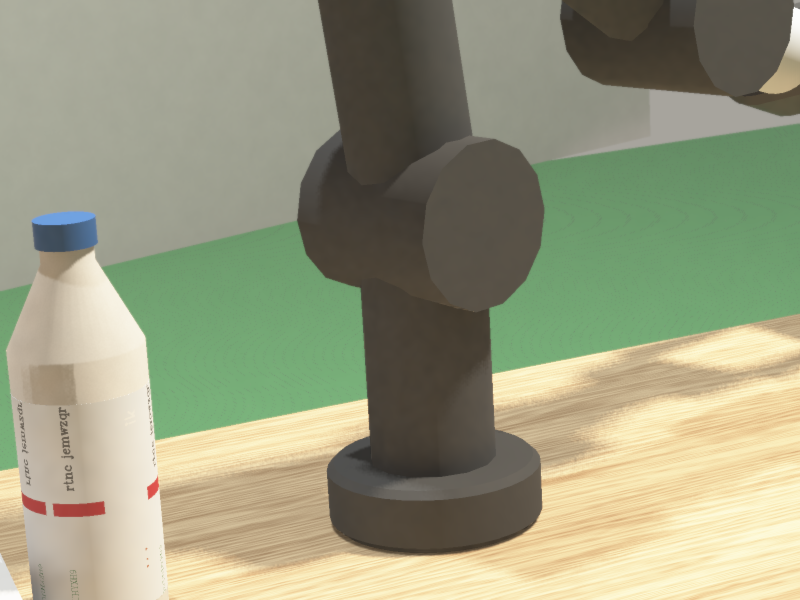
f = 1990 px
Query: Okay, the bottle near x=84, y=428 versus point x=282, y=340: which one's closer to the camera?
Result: bottle near x=84, y=428
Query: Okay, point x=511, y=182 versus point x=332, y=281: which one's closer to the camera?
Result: point x=511, y=182
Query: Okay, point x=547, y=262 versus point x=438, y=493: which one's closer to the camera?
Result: point x=438, y=493
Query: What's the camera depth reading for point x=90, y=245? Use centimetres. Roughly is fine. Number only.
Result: 94
